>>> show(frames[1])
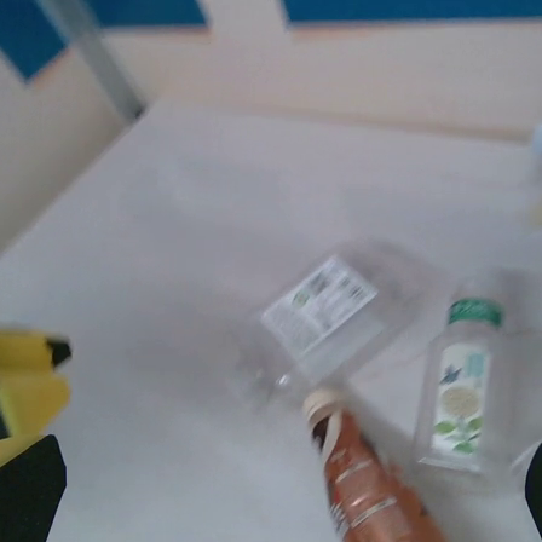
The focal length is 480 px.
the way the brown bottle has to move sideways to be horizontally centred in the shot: left.
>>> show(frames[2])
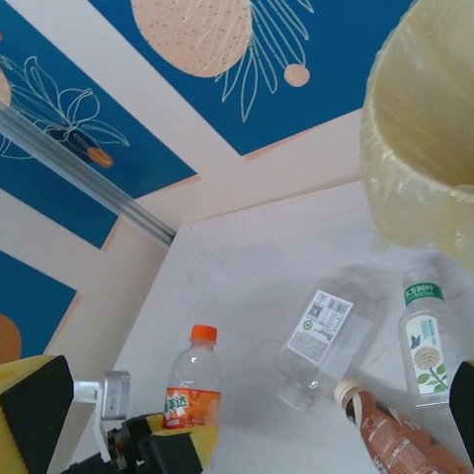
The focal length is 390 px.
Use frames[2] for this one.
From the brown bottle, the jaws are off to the left as seen in the photo.
